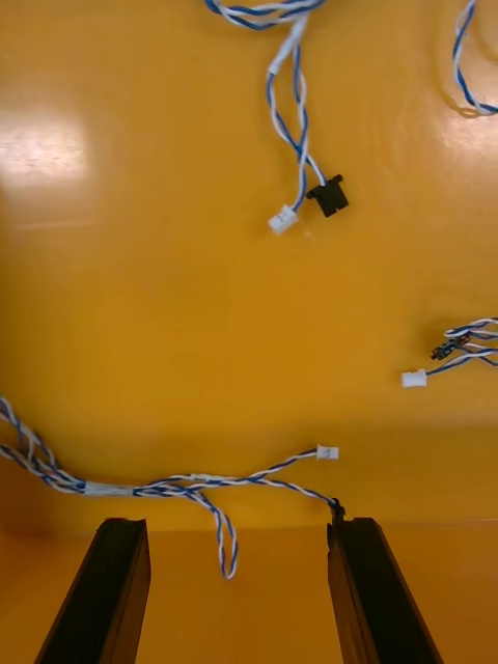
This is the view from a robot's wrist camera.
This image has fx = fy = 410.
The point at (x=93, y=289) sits 146mm from the camera.
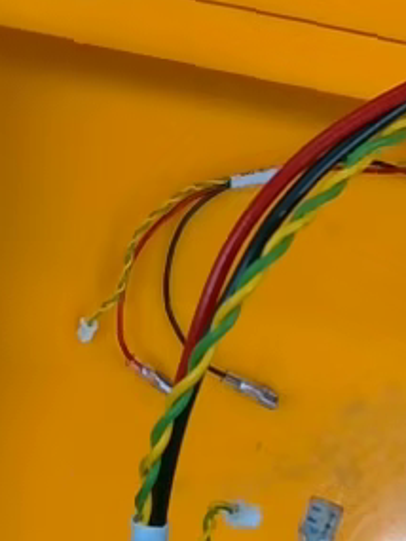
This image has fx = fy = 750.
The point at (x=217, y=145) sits 252mm from the camera.
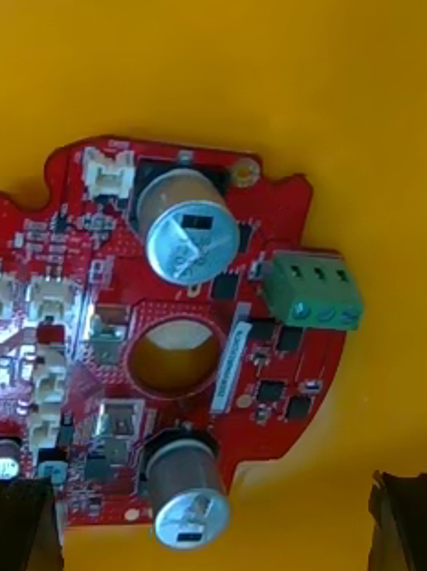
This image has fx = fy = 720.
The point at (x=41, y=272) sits 136mm from the camera.
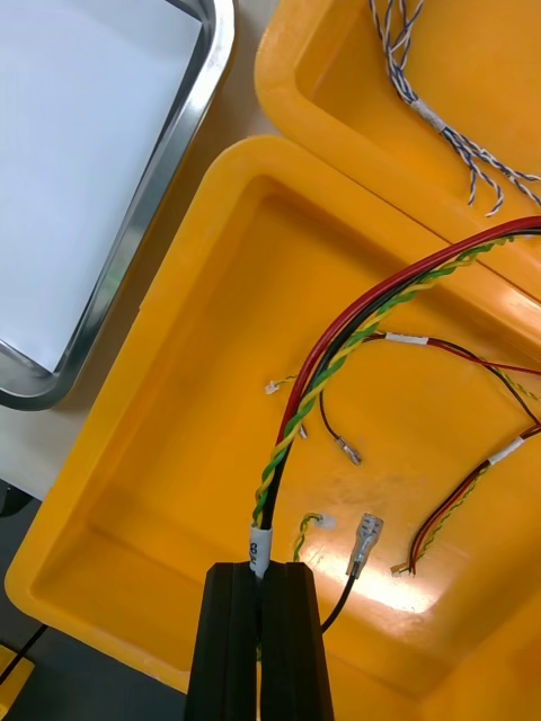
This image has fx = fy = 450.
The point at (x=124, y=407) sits 217mm from the camera.
